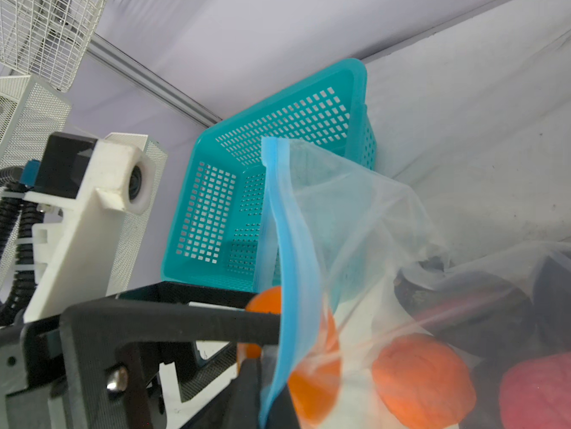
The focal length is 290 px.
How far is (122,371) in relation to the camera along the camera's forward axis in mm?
93

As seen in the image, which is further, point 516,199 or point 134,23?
point 134,23

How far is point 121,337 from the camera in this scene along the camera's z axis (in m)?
0.09

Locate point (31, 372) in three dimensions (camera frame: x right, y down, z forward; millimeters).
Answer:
(-85, 49, 88)

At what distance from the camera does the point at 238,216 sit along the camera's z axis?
0.54 m

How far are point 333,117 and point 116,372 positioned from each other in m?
0.35

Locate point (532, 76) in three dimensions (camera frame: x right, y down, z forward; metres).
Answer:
(0.229, -0.122, 0.290)

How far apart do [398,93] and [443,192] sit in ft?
0.47

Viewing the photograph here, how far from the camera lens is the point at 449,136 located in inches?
12.77

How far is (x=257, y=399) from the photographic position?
0.247 feet

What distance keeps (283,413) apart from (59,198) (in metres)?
0.13

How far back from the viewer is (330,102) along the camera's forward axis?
35.4 cm

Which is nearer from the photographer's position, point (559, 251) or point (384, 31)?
point (559, 251)

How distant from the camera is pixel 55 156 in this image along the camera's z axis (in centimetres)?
12.5

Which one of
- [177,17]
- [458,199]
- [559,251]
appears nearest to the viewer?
[559,251]

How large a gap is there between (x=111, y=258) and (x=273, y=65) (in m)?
0.47

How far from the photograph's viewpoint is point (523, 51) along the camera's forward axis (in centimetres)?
30.1
